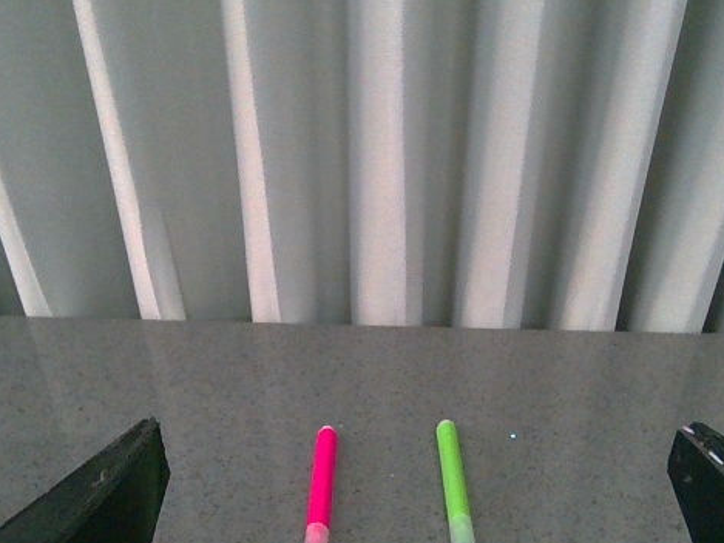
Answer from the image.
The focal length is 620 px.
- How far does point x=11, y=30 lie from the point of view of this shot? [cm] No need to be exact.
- Roughly 54 cm from the viewpoint.
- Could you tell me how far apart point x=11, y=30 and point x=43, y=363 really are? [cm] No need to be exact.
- Around 31 cm, point to point.
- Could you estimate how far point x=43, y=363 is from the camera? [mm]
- I'd say 597 mm.
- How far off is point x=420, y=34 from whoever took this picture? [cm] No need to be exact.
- The depth is 53 cm.
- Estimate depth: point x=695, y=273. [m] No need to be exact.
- Close to 0.62 m.
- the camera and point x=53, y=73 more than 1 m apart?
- no
